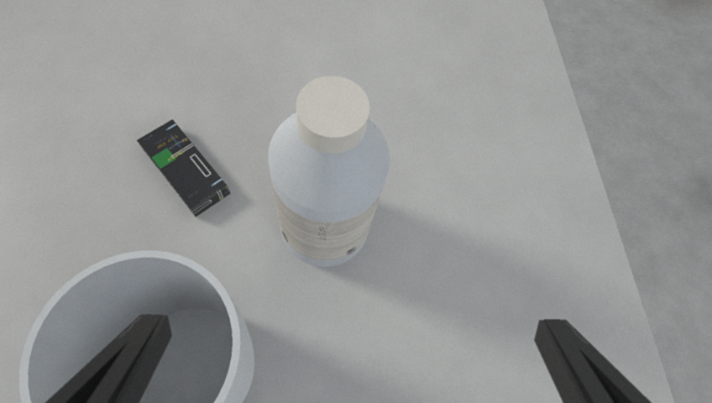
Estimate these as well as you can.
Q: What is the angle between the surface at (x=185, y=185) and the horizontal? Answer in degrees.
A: 0
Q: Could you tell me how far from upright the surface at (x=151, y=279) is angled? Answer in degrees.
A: 2
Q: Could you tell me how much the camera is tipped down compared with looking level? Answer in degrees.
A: 66
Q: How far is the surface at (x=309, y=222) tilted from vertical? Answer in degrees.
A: 0
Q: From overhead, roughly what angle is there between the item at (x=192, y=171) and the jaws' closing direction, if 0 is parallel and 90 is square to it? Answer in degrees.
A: 49
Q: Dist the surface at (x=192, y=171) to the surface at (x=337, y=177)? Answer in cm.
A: 14
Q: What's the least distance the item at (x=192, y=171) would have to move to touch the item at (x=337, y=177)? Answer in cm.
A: 4
